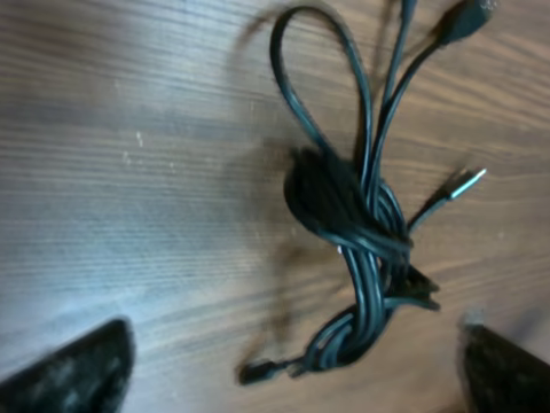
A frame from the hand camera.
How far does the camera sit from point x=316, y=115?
0.195 m
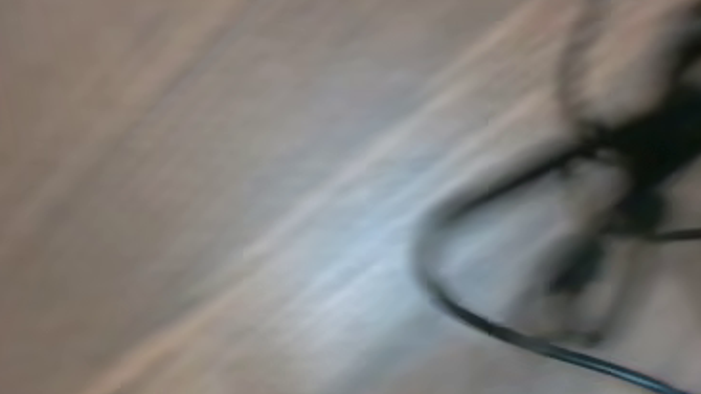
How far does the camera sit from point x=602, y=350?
0.259 m
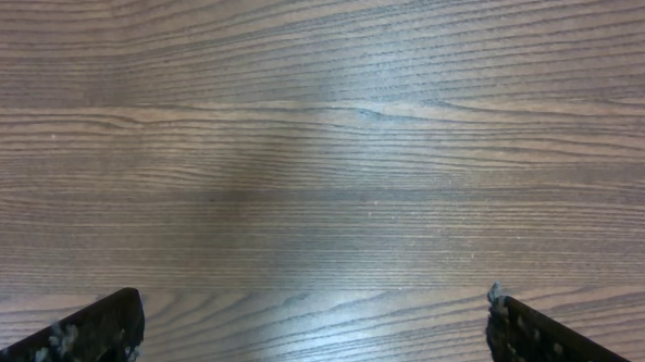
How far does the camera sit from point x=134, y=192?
0.299 m
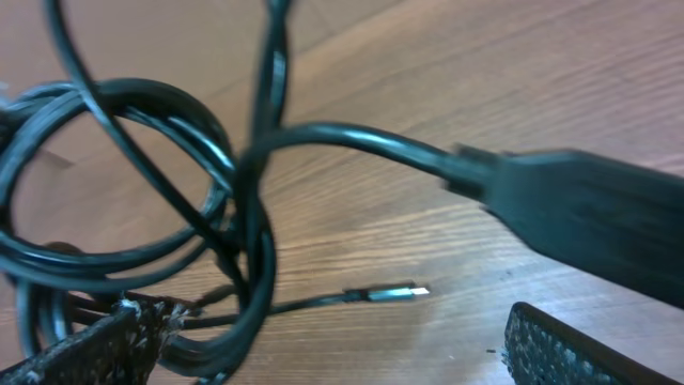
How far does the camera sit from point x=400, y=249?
0.363 m
